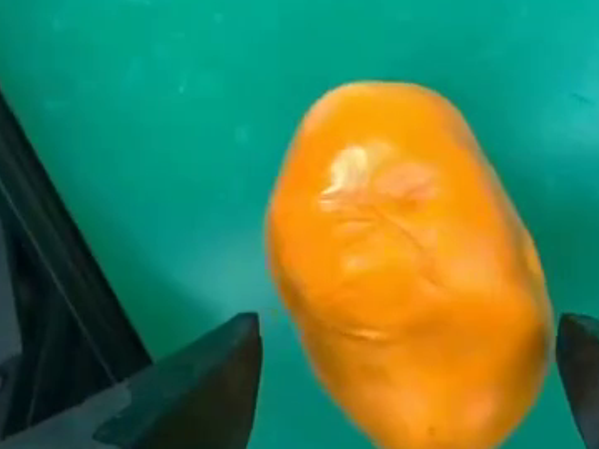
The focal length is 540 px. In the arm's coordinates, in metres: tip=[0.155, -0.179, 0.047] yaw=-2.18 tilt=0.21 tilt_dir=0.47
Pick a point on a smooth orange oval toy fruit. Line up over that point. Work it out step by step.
Smooth orange oval toy fruit: pixel (405, 270)
Going straight down, the gripper lands at: (413, 330)
Offset right in the image ≈ -0.002 m
Offset up in the image ≈ 0.013 m
Image right, in the arm's axes = (cos(yaw), sin(yaw)) = (cos(-2.18), sin(-2.18)) = (-0.572, -0.820)
Image up, in the arm's axes = (-sin(yaw), cos(yaw)) = (0.820, -0.572)
Move = offset right * image right + offset up * image up = -0.002 * (-0.572, -0.820) + 0.013 * (0.820, -0.572) = (0.012, -0.006) m
Goal = tip + move = (0.155, -0.179) + (0.012, -0.006) = (0.167, -0.185) m
Distance to move = sqrt(0.012^2 + (-0.006)^2) = 0.013 m
Already lined up (within 0.02 m)? 0.013 < 0.02, so yes
